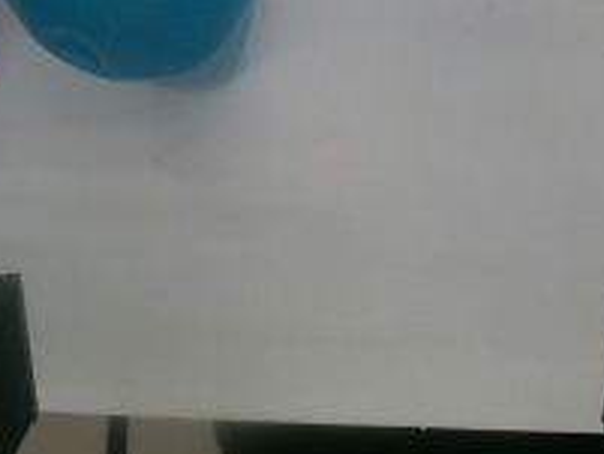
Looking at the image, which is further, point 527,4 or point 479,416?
point 479,416

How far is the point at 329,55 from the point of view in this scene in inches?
10.32

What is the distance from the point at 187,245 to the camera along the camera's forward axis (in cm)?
26.9

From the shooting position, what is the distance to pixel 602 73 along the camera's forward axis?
0.275m

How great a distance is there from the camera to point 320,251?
0.900 ft

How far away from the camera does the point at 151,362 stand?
27.5 cm

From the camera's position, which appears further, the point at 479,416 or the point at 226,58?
the point at 479,416

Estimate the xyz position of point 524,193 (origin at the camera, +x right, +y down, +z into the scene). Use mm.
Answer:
(92, -13, 280)

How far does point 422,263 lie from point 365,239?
0.088 ft

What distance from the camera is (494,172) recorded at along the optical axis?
0.277 meters

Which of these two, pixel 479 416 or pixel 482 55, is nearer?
pixel 482 55

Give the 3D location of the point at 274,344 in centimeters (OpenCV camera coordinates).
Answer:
(-1.2, 5.0, 27.9)

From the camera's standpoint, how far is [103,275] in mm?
267

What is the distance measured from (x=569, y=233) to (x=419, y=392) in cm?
9.3

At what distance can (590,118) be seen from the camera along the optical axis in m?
0.277

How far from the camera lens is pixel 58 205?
0.855 feet

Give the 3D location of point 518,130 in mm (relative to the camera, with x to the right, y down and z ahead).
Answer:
(87, -39, 275)

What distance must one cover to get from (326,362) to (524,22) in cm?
15.9

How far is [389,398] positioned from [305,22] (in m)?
0.162

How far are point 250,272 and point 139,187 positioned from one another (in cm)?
5.7

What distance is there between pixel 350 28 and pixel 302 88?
29 millimetres
